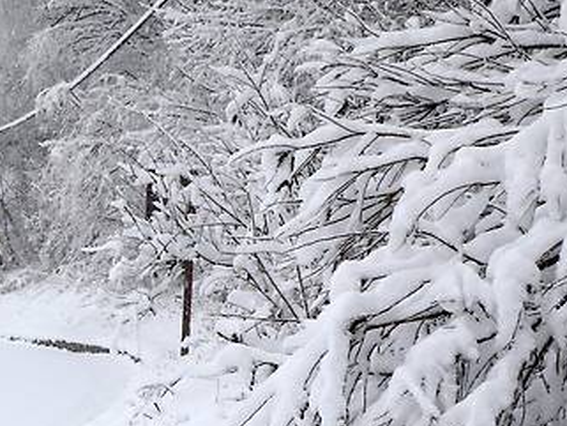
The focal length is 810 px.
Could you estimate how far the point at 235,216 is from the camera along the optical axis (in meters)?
6.06

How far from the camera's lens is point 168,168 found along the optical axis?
7.04 m

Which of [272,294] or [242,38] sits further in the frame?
[242,38]

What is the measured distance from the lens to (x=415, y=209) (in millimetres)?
2894

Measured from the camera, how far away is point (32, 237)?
82.6ft

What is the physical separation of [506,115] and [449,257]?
2.13 ft

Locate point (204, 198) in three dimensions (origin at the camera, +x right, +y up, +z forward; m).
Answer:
(-0.63, 0.11, 6.45)

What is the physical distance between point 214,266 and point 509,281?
4.04 m

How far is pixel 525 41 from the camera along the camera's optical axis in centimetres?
320

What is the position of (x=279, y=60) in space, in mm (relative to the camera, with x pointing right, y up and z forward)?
(-42, 1458, 7910)

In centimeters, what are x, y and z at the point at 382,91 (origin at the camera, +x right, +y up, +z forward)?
(41, 51, 352)

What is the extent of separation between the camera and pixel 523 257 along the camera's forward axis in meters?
2.70

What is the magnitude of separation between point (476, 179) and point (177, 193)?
4.25 meters

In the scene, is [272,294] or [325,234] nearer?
[325,234]

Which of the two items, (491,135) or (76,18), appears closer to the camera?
(491,135)

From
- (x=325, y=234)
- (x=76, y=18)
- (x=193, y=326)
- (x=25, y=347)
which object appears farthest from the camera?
(x=76, y=18)

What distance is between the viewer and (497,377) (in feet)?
9.55

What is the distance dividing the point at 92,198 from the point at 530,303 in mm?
14227

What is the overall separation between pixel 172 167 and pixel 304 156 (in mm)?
3728

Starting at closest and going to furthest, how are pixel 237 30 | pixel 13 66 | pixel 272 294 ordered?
1. pixel 272 294
2. pixel 237 30
3. pixel 13 66

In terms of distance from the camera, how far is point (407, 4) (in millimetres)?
9104

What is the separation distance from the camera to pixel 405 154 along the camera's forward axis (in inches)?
123

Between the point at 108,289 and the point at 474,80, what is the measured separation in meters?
12.6
